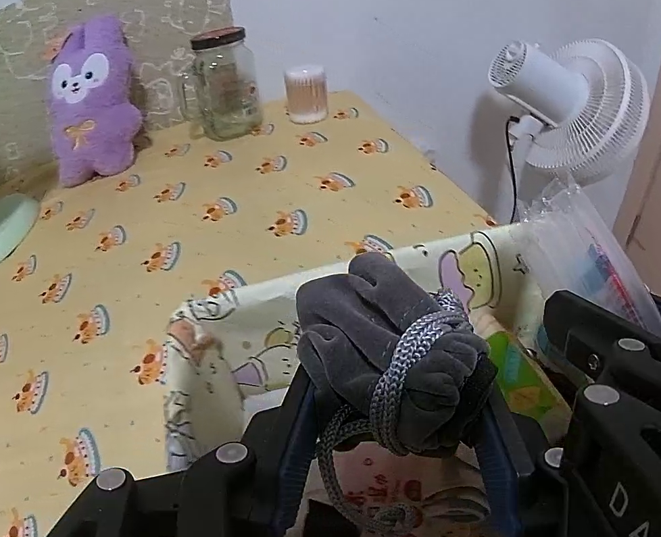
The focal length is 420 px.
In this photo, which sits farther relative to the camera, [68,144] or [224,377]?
[68,144]

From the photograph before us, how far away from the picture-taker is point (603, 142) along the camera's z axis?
0.511 m

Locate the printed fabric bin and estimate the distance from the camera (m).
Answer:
[199, 337], 0.156 m

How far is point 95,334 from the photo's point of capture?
0.938ft

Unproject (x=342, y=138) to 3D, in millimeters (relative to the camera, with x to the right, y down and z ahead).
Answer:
(12, -155, 484)

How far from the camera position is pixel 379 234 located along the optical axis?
13.35 inches

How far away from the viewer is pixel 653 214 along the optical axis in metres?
0.928

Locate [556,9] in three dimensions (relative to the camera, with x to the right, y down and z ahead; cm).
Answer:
(43.8, -53.5, 63.4)

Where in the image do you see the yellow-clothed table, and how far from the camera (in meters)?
[117, 269], 0.341 meters

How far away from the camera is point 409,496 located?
0.422 feet

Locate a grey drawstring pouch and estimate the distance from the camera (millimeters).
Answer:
[388, 344], 99 millimeters

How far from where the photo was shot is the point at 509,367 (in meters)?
0.162

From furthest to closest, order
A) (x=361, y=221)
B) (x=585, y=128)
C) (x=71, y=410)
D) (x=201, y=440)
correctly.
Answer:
1. (x=585, y=128)
2. (x=361, y=221)
3. (x=71, y=410)
4. (x=201, y=440)

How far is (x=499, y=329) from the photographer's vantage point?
18.5 cm

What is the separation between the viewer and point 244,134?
1.712 ft

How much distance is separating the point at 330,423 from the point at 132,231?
0.352 meters

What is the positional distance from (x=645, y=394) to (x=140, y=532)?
4.07 inches

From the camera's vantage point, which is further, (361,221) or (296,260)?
(361,221)

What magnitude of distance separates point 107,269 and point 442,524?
33.8 cm

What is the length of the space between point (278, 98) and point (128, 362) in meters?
0.492
